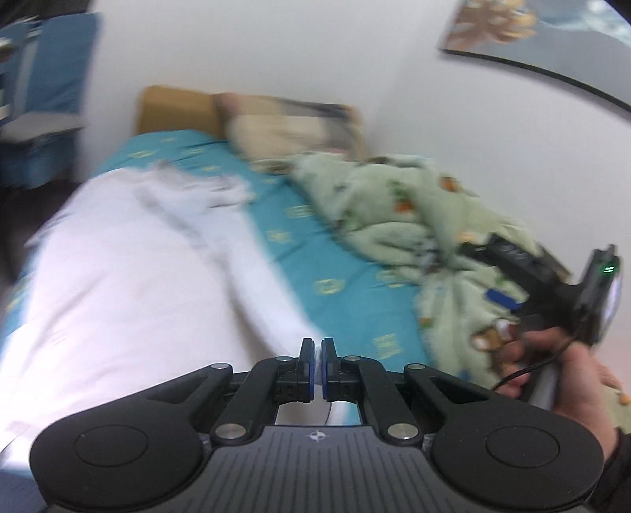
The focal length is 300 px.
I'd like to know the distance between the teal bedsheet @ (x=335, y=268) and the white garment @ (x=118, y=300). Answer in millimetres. The distance separating the teal bedsheet @ (x=335, y=268) and the white garment @ (x=118, y=300) is roughly 408mm.
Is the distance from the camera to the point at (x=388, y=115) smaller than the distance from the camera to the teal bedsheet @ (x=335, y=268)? No.
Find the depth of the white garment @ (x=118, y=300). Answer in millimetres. In camera coordinates, the white garment @ (x=118, y=300) has a depth of 315mm.
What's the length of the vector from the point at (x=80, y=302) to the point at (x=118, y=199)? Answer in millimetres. From the point at (x=80, y=302) to the point at (x=118, y=199) it is 282mm.
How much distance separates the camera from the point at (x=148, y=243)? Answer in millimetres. The distance from the camera to the point at (x=148, y=243) is 416mm.
